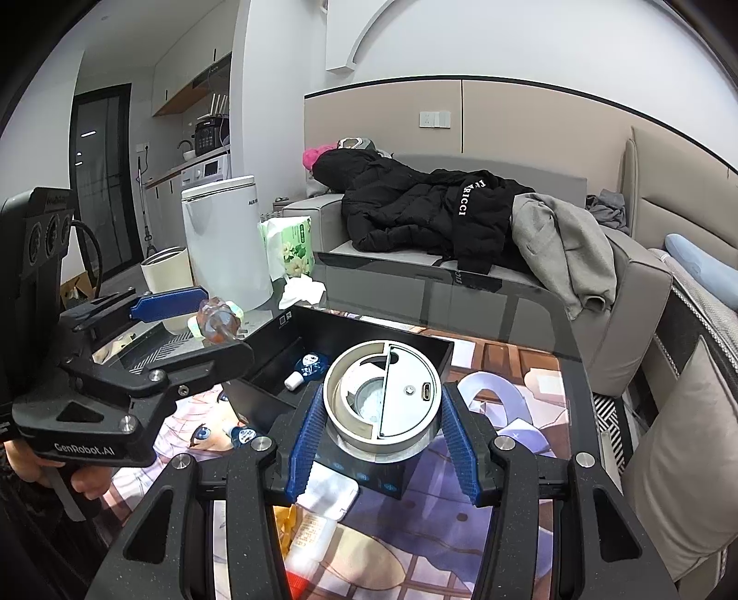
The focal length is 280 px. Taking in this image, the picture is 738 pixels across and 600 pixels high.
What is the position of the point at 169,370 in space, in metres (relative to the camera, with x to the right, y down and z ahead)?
(-0.089, 0.021, 0.093)

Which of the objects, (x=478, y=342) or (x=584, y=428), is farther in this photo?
(x=478, y=342)

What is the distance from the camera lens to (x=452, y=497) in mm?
183

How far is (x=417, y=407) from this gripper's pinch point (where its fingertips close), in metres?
0.023

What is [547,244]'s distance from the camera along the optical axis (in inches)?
28.14

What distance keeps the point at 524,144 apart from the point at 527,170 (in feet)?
0.526

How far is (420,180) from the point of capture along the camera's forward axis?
1143 millimetres

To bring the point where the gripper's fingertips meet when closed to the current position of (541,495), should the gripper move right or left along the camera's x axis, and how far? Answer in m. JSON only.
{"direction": "right", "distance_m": 0.046}

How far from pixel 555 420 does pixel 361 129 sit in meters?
1.711

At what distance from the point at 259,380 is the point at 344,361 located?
182 millimetres

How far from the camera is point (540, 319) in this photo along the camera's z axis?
1.374ft

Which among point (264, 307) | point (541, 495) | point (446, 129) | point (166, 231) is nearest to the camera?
point (541, 495)

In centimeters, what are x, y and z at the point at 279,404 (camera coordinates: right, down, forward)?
(-7.1, 5.8, 18.1)

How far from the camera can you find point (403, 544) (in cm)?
15.2

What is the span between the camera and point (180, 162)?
79.46 inches

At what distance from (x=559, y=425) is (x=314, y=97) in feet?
6.672

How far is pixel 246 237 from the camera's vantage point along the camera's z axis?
1.331 feet

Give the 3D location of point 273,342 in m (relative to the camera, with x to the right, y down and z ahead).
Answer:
(-0.112, 0.023, 0.279)

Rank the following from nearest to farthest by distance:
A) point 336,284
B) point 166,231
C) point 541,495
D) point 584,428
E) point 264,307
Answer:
point 541,495, point 584,428, point 264,307, point 336,284, point 166,231

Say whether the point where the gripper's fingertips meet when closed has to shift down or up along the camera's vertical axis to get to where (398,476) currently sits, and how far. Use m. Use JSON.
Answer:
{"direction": "down", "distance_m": 0.065}

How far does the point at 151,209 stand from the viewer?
1.989m

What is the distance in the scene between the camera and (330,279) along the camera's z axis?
1.831ft

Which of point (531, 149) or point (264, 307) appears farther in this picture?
point (531, 149)

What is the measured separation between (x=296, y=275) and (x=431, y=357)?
39.2 centimetres

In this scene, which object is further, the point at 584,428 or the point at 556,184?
the point at 556,184

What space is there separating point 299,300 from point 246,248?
129 millimetres

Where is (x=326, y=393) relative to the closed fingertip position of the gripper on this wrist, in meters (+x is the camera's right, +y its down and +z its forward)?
(-0.023, -0.007, -0.020)
